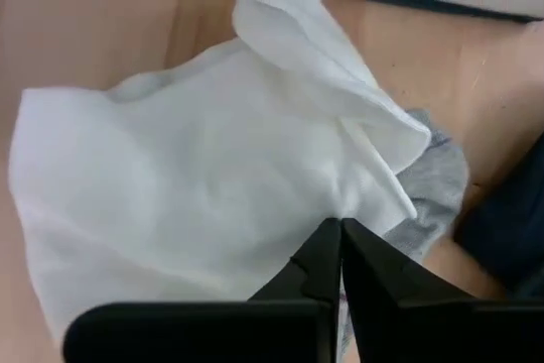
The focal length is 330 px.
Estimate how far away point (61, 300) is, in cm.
10.4
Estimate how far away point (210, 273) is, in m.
0.11
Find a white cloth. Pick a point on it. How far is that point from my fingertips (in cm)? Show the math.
Where the fingertips would meet: at (348, 237), depth ≈ 10.9 cm
White cloth: at (183, 170), depth ≈ 11.4 cm
Forward = object depth − fingertip depth = 11.4 − 10.9 = 0.5 cm
Right of the fingertips ≈ -5.6 cm
Down from the fingertips ≈ -2.2 cm
Straight-line distance = √(forward² + right² + down²) = √(0.5² + (-5.6)² + (-2.2)²) = 6.0 cm
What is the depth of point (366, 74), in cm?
12.4
